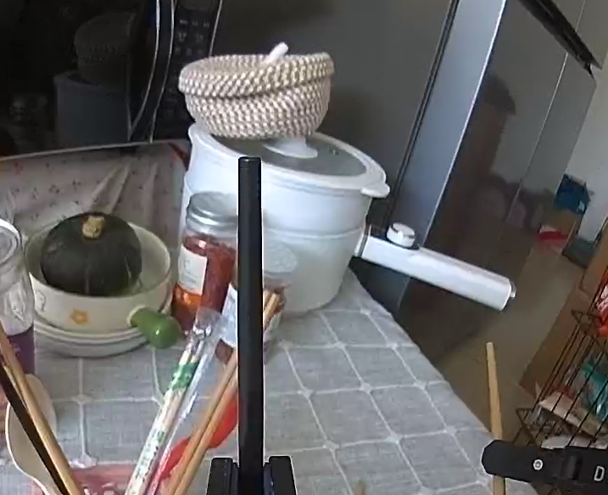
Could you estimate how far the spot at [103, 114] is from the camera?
About 63.4 cm
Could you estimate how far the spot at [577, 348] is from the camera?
About 66.3 cm
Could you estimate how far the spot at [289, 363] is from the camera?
About 54.2 cm
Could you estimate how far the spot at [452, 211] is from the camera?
About 78.8 cm
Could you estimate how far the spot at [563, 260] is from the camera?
About 259.2 cm
